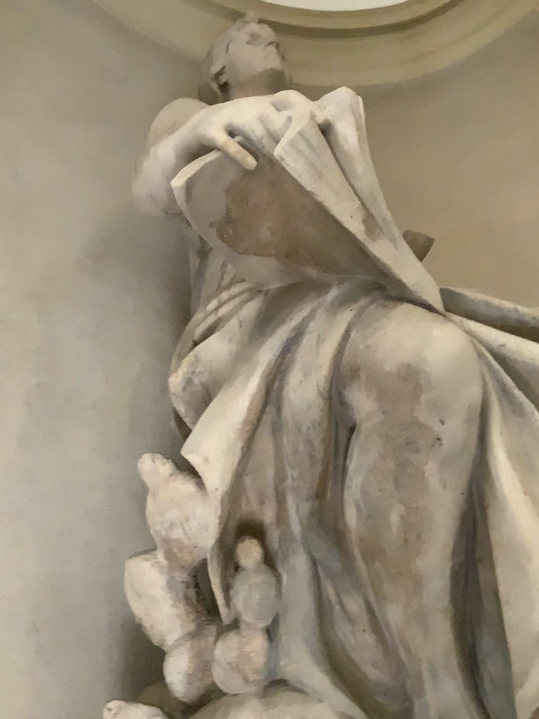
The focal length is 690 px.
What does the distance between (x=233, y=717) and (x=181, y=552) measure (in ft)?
1.10

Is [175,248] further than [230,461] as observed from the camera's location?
Yes

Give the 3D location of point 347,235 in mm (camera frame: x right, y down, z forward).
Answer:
(159, -256, 1423)

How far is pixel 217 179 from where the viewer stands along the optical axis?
145 centimetres

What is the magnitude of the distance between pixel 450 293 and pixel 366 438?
1.73ft

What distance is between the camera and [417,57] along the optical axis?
410 centimetres

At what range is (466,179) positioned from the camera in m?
3.62

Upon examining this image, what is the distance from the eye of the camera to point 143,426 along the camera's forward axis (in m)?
2.33

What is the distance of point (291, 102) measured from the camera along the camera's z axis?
1.37m

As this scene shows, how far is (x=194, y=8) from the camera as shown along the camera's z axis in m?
3.79

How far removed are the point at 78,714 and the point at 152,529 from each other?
602 millimetres

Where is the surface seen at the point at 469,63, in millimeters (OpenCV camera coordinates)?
(1148, -1694, 3968)

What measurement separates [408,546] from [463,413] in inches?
10.8

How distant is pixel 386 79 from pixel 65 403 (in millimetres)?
2967

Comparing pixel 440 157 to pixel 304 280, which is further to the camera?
pixel 440 157

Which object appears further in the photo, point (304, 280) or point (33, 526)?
point (33, 526)

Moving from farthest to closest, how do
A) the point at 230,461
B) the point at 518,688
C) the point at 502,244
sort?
the point at 502,244, the point at 230,461, the point at 518,688

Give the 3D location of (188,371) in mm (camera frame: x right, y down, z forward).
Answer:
(-200, 29, 1704)

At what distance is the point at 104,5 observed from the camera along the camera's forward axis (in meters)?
3.37

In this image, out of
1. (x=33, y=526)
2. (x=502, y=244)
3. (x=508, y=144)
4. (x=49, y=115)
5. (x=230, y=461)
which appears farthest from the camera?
(x=508, y=144)

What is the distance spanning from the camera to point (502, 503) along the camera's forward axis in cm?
125

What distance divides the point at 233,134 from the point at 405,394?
647mm

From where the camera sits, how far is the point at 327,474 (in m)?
1.44
